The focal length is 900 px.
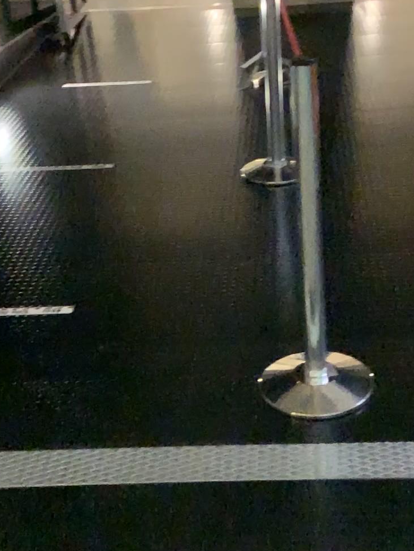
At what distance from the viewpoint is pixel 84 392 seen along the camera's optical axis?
9.28ft

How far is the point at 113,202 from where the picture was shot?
4.18 metres

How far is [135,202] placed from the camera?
415cm

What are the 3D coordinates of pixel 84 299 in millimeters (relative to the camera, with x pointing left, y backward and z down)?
(454, -3370, 88)

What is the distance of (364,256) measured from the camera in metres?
3.47

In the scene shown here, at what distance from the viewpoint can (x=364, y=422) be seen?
2564mm

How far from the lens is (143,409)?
8.92ft

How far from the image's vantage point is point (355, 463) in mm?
2402

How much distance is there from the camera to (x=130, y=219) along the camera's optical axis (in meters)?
3.99

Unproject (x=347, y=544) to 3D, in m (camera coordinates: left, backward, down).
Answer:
(-0.34, -2.16, 0.65)

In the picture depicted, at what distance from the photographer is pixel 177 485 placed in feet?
7.91

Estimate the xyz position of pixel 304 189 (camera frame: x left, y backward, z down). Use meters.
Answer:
(-0.27, -2.44, -0.24)
